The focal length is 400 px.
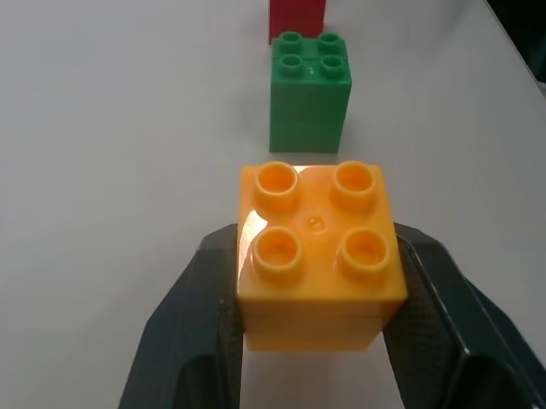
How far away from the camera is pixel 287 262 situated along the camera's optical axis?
75 millimetres

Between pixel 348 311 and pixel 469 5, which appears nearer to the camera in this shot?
pixel 348 311

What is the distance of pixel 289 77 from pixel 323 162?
0.039 metres

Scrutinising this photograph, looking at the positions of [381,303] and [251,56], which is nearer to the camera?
[381,303]

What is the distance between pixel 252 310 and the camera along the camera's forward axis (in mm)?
76

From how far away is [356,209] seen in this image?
82 mm

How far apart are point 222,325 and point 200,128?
0.425 ft

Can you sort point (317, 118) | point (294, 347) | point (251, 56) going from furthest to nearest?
point (251, 56) > point (317, 118) > point (294, 347)

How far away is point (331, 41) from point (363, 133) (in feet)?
0.138

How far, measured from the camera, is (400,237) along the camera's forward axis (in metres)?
0.082

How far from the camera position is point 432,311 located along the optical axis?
2.56 inches

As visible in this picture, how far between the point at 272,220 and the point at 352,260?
0.75 inches

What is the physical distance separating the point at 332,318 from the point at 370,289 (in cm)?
1.1

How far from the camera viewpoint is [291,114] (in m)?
0.156

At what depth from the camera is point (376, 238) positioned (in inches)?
2.91

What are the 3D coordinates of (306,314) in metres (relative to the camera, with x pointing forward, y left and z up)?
(0.078, -0.007, -0.022)

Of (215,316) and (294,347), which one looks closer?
(215,316)

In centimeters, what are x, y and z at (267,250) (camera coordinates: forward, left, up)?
(7.4, 0.1, -0.9)

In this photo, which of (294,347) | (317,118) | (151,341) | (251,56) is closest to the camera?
(151,341)

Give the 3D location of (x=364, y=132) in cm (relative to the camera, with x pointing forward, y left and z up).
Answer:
(17.7, -4.1, 3.2)

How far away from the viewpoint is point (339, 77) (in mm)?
147

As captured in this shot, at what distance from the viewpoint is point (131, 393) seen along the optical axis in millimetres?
56

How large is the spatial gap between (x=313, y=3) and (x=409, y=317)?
0.173 meters
